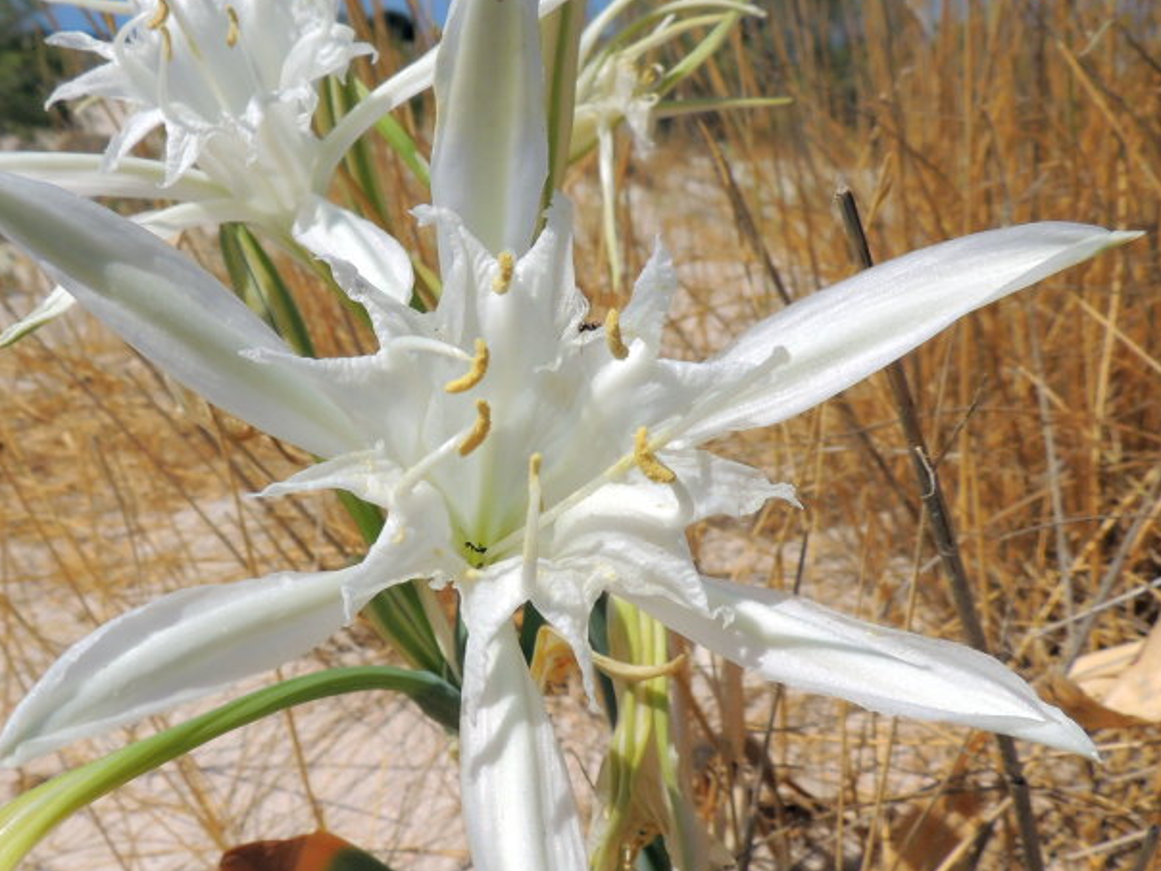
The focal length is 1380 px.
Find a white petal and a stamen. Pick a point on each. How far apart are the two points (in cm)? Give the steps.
White petal: at (531, 870), depth ~ 11.8 cm
Stamen: at (531, 523), depth ~ 12.4 cm
Gap in the image plane ~ 2.9 cm
Depth gap = 12.4 - 11.8 = 0.6 cm
Straight-line distance = sqrt(gap in the image plane**2 + depth gap**2) = sqrt(2.9**2 + 0.6**2) = 3.0 cm
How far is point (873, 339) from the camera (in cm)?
12.6
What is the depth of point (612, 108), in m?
0.189
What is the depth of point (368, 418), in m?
0.134
